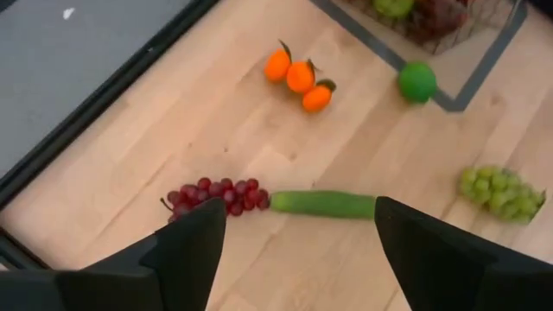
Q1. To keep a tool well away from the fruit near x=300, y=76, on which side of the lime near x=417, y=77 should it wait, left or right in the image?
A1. right

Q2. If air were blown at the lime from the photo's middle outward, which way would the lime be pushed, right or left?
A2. right

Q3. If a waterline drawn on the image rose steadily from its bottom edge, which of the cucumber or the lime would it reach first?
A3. the cucumber

